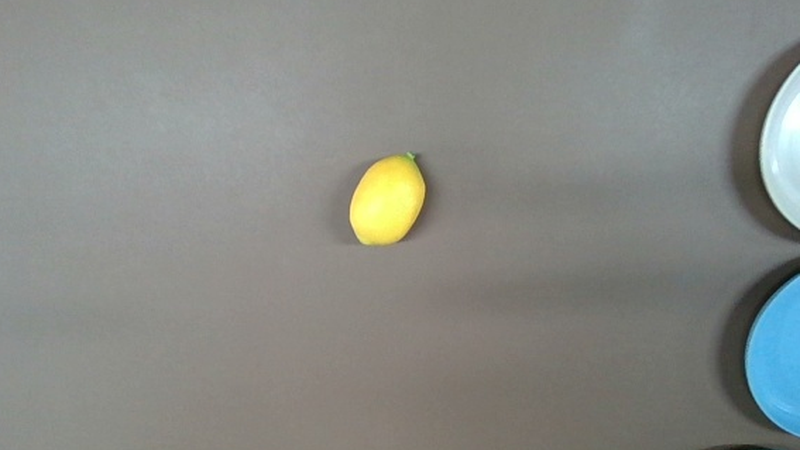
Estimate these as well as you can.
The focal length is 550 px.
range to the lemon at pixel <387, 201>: 19.4 inches
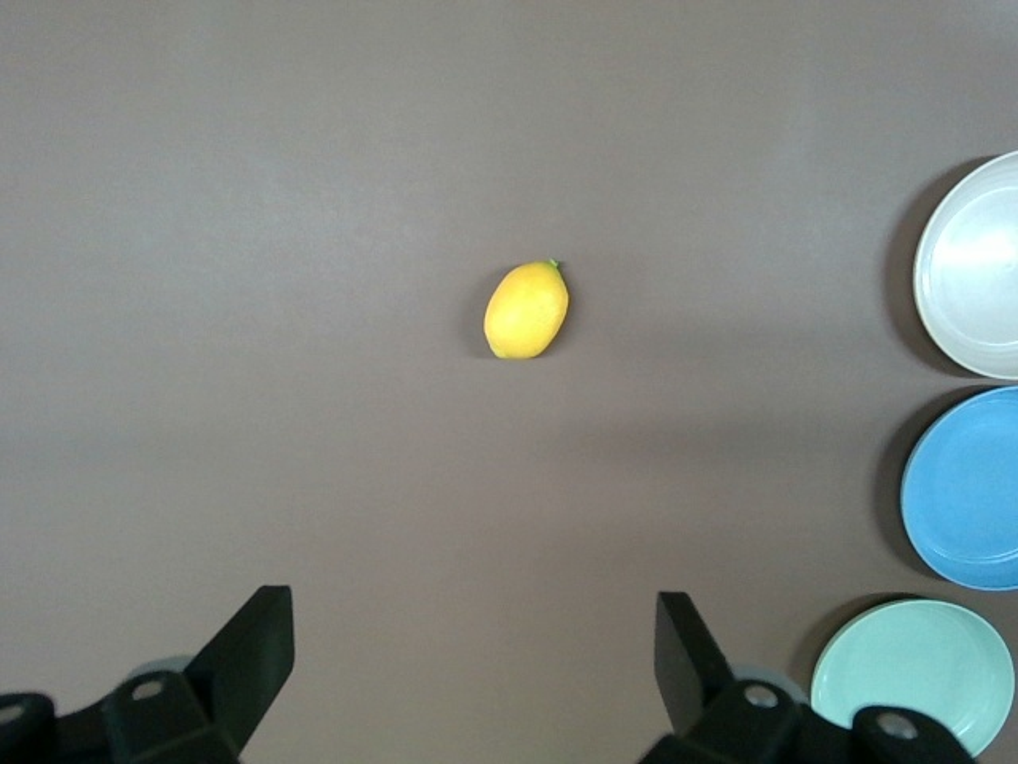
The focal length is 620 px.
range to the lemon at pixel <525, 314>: 19.8 inches
